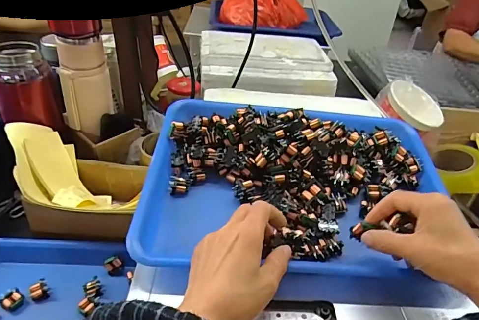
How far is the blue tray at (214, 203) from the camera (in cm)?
41.3
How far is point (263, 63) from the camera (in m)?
0.795
